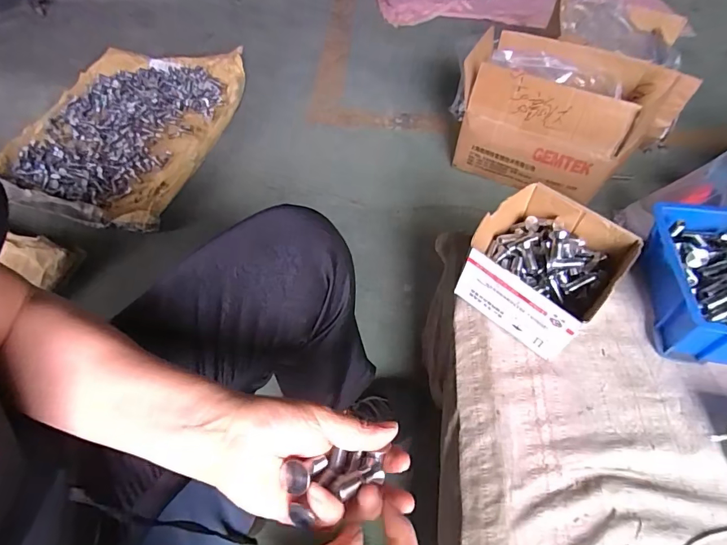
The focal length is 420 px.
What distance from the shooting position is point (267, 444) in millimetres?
254

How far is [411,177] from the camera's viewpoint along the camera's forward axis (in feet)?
3.592

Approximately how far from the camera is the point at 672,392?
437 millimetres

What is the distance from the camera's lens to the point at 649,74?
1011mm

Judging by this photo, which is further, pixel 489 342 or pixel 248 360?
pixel 489 342

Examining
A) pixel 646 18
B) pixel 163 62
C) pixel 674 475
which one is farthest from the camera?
pixel 163 62

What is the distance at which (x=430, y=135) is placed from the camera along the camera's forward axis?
121.9 cm

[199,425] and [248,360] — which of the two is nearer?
[199,425]

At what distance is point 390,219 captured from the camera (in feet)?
3.351

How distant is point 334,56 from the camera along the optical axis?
152.6cm

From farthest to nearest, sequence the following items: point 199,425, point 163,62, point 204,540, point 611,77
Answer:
point 163,62 → point 611,77 → point 204,540 → point 199,425

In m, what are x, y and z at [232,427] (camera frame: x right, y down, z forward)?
(-0.078, 0.092, 0.252)

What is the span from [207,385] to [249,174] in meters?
0.866

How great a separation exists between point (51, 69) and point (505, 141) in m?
1.667

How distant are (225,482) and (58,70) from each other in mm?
1920

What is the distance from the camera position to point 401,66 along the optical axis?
4.955 feet

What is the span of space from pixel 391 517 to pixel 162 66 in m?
1.548

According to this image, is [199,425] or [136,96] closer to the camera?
[199,425]

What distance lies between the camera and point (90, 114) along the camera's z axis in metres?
1.228

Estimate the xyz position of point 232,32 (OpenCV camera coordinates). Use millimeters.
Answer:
(-491, -898, 1584)

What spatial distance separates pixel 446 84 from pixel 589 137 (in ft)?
2.092

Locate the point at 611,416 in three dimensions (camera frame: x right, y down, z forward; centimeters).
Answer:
(24.7, 14.3, 42.1)

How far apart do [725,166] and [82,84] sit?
1.709 metres
